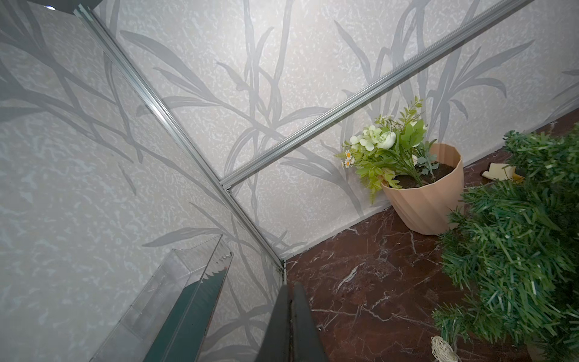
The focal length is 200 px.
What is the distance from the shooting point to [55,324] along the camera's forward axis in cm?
25.0

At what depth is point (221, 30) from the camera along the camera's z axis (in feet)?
1.841

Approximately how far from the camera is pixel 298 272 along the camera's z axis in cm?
73.8

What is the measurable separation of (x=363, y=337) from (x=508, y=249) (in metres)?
0.398

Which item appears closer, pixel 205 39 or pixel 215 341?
pixel 215 341

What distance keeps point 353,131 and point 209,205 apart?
1.724 feet

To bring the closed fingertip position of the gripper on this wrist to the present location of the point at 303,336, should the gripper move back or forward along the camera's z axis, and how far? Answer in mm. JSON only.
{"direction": "back", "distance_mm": 31}

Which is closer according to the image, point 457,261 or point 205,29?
point 457,261

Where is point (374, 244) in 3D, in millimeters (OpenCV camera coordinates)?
(278, 194, 657)

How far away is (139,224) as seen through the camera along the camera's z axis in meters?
0.408

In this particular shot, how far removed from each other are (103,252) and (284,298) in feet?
1.286

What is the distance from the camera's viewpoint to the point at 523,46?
60.9 centimetres

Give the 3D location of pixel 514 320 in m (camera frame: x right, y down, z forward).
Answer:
(0.233, 0.135, 0.209)

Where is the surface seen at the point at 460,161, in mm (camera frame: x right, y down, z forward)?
(402, -40, 474)

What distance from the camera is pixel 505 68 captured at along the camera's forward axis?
2.071 ft

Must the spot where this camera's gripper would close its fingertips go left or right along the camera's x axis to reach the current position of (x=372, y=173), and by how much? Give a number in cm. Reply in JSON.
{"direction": "right", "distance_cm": 21.0}

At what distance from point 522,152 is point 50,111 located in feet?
2.234

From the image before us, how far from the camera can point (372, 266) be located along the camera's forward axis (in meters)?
0.599

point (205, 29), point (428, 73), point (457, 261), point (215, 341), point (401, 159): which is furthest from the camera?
point (428, 73)

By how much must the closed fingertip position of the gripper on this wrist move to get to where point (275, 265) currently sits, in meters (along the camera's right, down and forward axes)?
(-0.053, 0.281, 0.747)

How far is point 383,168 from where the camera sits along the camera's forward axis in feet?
1.769

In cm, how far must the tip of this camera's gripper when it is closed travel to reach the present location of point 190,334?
26.2

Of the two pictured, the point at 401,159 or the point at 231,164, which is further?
the point at 231,164

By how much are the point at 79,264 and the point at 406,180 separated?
733 mm

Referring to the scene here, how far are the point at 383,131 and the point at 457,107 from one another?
36.4 centimetres

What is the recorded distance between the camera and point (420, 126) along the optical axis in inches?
19.12

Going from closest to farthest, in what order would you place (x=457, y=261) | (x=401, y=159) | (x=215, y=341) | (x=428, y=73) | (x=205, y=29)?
(x=457, y=261)
(x=215, y=341)
(x=401, y=159)
(x=205, y=29)
(x=428, y=73)
